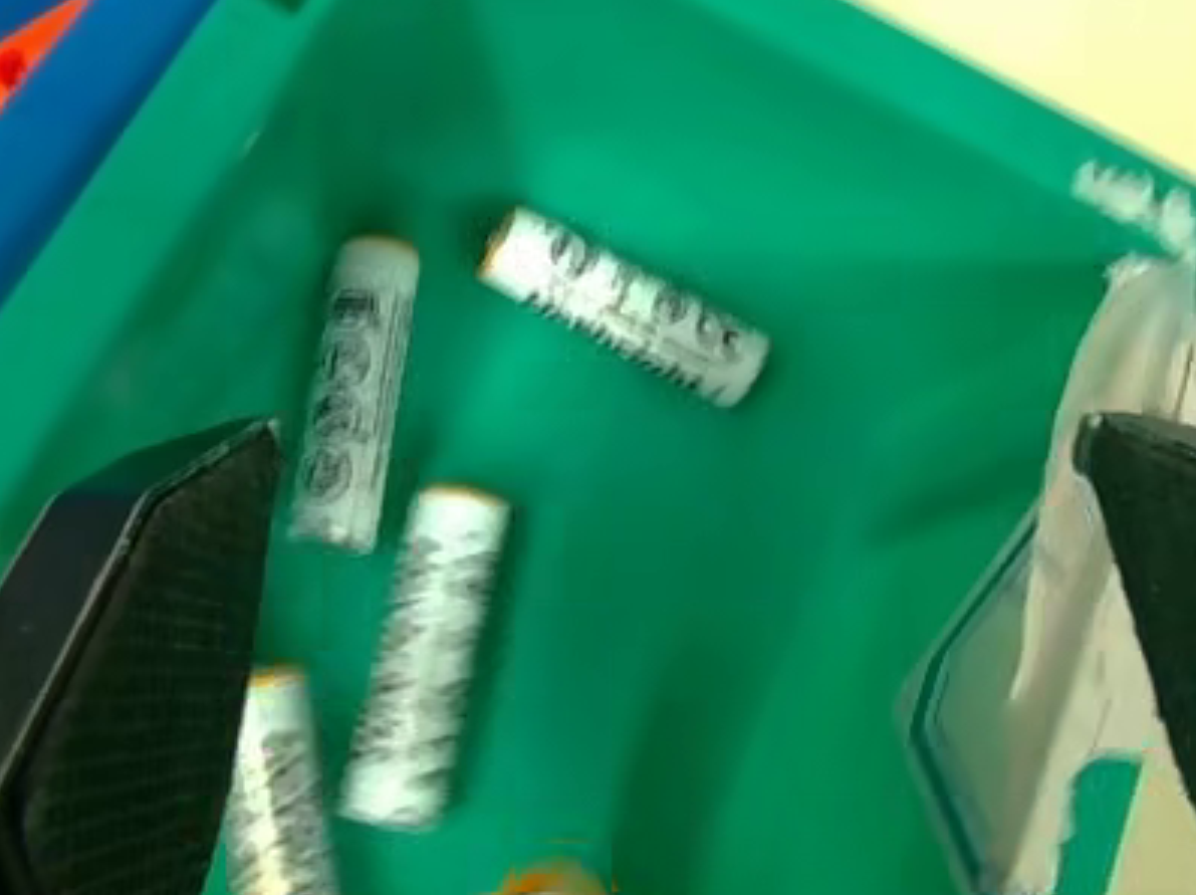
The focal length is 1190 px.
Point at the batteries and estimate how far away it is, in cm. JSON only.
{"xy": [426, 646], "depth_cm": 18.2}
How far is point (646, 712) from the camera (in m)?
0.191
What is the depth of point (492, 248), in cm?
20.0
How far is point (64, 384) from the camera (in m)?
0.111
